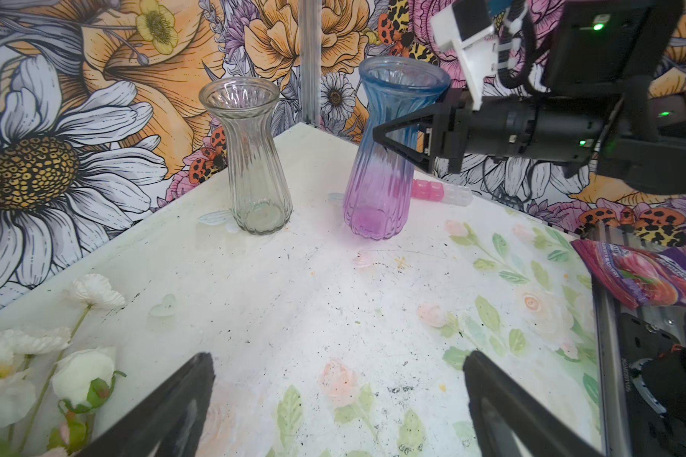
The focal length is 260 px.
(1) Which half of the frame is the worse place to drop a tool that must not touch the smooth stem at (35, 409), right or left?
A: left
B: right
Solution: A
(2) Using screen coordinates where y increases downward, is the dy needed to move a cursor from the smooth stem at (35, 409) to the vase at (240, 99) negative or positive?
A: negative
B: positive
Solution: A
(3) Moving from the vase at (240, 99) to the smooth stem at (35, 409), does the horizontal pixel coordinate increase?
A: yes
B: no
Solution: B
